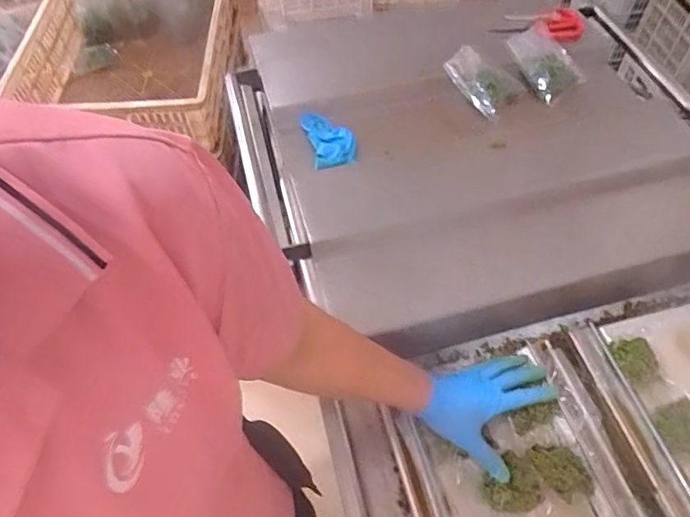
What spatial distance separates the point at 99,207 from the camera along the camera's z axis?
0.23 meters

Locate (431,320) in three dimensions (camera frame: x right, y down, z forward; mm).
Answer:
(115, 82, 683)

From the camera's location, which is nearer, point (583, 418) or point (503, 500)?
point (503, 500)

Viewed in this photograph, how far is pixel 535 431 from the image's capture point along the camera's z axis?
26.51 inches

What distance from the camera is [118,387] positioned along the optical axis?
10.36 inches

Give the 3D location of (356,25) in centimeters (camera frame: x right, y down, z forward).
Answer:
(3.8, -74.6, 165.4)

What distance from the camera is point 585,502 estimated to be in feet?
2.02

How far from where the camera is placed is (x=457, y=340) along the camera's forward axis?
2.515ft

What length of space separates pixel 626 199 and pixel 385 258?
0.39 metres

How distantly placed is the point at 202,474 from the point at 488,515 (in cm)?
39.4

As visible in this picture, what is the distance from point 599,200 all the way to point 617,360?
237 millimetres

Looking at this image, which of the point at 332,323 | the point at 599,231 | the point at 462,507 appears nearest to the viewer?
the point at 332,323

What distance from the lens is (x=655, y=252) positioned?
743 mm

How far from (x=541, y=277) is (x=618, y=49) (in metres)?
0.58

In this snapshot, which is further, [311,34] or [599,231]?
[311,34]

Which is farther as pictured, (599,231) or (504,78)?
(504,78)

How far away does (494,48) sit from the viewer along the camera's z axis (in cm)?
103.3

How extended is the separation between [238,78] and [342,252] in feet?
1.53

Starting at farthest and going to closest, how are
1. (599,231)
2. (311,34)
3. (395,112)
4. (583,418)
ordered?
(311,34) → (395,112) → (599,231) → (583,418)

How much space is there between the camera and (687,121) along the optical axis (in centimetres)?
85.8

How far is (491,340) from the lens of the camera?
0.78 meters

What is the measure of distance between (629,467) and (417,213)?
43.1 centimetres

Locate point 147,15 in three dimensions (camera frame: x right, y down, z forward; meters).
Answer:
(-0.569, -0.701, 1.487)
